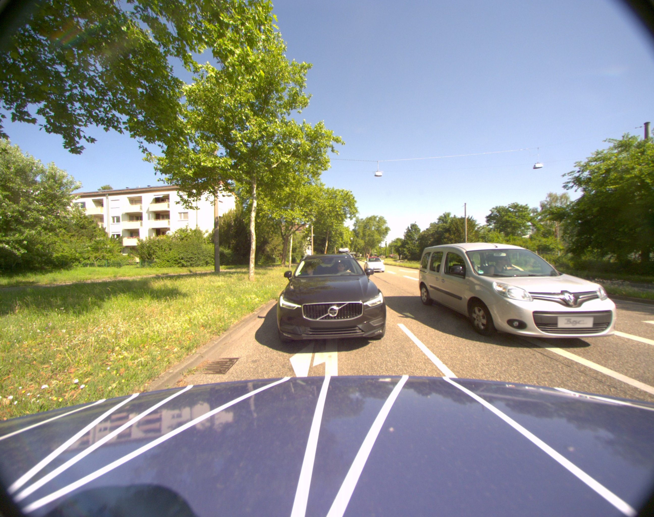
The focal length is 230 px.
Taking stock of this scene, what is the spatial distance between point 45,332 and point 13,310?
143 inches

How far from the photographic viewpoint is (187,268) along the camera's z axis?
24.2 meters

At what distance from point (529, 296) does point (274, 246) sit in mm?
42922

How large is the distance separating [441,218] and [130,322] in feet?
193

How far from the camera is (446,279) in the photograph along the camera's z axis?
543 cm

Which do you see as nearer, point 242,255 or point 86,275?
point 86,275

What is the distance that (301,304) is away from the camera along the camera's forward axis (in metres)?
3.73

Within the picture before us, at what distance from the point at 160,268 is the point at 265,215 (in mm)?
12525

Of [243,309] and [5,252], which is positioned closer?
[243,309]

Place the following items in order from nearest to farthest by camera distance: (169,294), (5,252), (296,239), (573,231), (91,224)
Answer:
1. (169,294)
2. (5,252)
3. (573,231)
4. (91,224)
5. (296,239)

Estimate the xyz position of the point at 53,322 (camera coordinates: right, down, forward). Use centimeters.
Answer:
(-649, 146, 543)

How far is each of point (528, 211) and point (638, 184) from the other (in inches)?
1837

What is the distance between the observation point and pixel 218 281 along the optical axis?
13686mm

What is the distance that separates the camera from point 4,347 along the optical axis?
3865 millimetres

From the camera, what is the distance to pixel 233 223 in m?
38.3

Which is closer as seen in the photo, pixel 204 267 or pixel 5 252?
pixel 5 252

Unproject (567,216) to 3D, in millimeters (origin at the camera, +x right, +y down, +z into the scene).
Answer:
(16859, -3121, 16217)

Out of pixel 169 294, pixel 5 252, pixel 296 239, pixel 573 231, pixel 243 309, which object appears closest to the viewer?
pixel 243 309

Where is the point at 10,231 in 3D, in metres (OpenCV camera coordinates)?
(-19.80, -1.83, 14.33)

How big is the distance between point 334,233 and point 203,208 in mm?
28539

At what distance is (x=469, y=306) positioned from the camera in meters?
4.45

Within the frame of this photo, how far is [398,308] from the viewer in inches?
284

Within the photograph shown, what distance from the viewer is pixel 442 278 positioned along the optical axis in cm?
553
